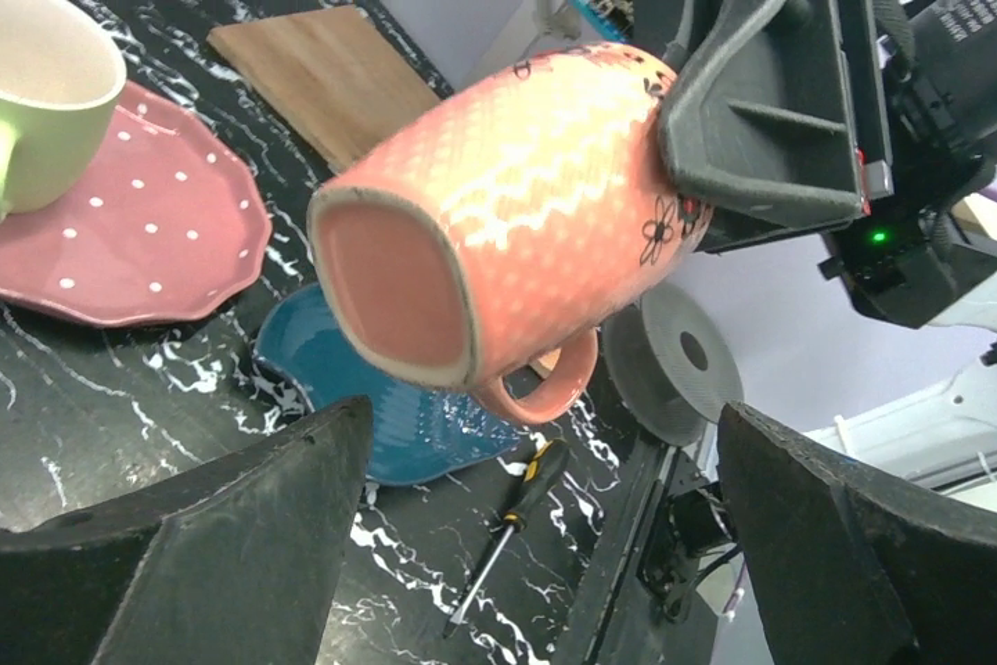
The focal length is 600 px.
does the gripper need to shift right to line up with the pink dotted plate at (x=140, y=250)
nope
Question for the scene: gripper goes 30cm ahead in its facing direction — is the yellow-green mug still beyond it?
nope
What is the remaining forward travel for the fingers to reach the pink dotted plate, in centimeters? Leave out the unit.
19.9
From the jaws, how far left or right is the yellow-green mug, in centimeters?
25.3 to the left
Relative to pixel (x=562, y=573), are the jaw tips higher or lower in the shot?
higher
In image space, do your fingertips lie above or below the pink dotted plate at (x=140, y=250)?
below
